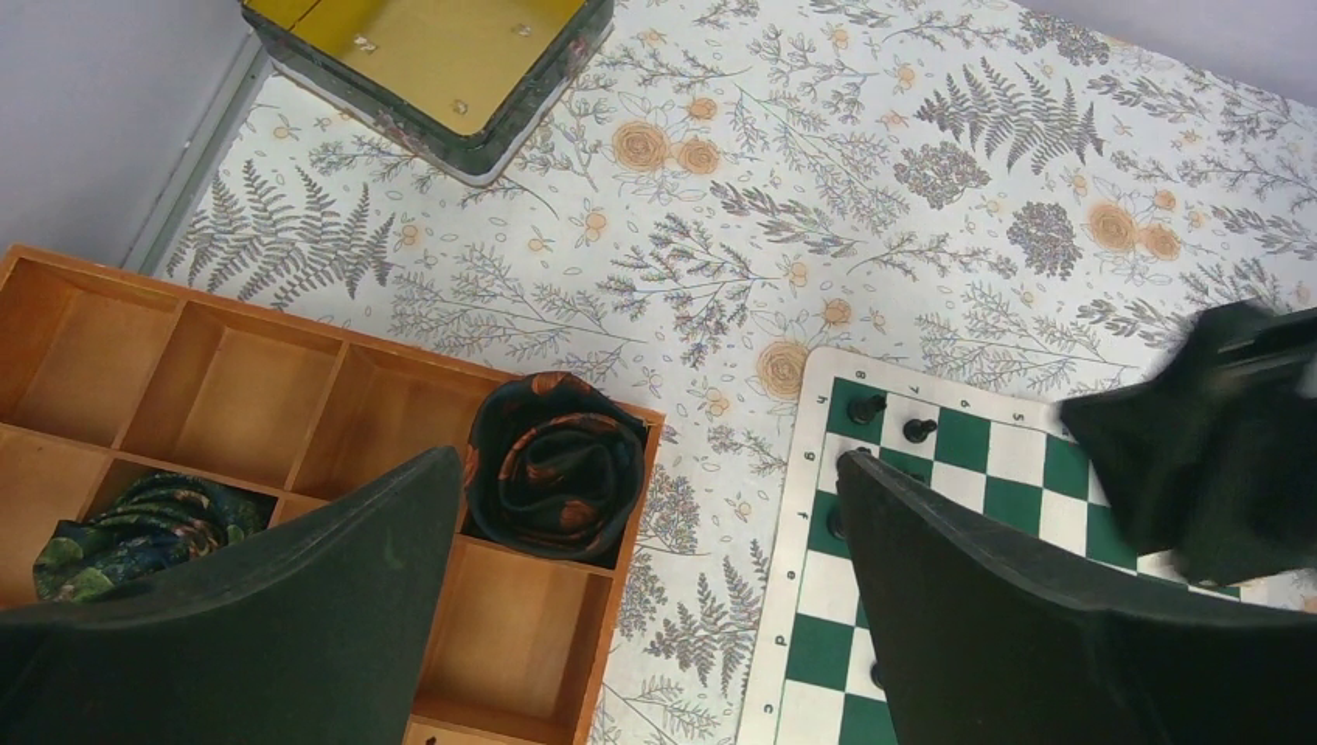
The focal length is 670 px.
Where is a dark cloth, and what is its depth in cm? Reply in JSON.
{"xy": [555, 446], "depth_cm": 34.2}
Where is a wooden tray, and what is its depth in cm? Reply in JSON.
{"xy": [166, 379], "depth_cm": 34.2}
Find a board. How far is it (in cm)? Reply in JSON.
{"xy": [999, 458], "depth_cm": 43.4}
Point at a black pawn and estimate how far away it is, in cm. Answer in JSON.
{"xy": [921, 427], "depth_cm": 41.6}
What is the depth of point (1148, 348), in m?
0.475
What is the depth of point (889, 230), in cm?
46.8
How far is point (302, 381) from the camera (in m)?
0.382
